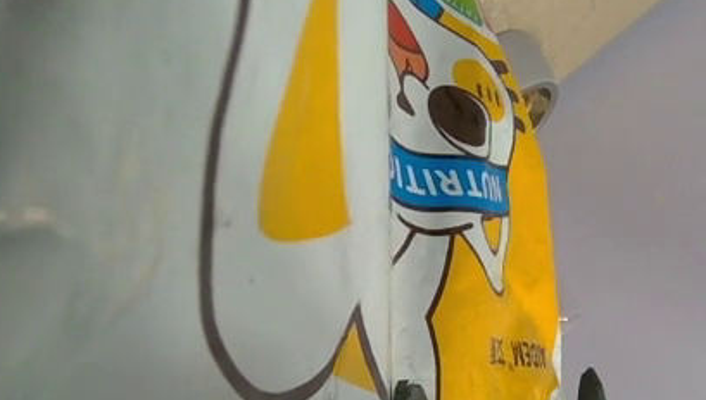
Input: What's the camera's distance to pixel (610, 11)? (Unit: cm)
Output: 78.7cm.
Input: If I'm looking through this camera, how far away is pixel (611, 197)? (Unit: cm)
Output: 81.8cm.
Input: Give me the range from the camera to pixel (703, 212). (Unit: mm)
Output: 791mm.
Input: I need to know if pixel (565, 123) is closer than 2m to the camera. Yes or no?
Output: Yes.
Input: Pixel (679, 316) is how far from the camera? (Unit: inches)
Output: 29.9in.
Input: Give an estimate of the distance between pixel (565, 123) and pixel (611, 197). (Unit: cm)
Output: 10.5cm.
